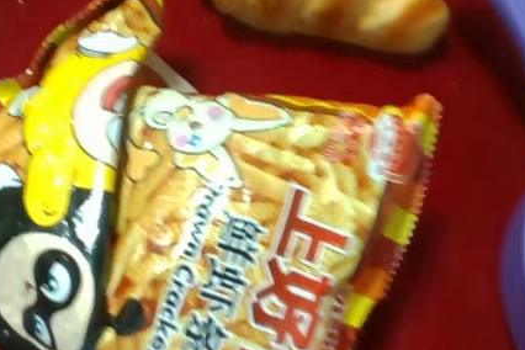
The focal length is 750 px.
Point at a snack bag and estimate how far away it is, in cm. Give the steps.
Location: (268, 207)
Edges: (118, 226), (370, 309)
Span in pixels = √((370 − 118)² + (309 − 226)²) = 265 px
Actual span ≈ 9.4 cm
Distance from the camera = focal length × actual span ÷ span in pixels = 750 × 9.4 ÷ 265 = 26.6 cm
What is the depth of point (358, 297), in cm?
26.3
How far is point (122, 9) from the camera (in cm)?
29.2
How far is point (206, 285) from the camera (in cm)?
24.0
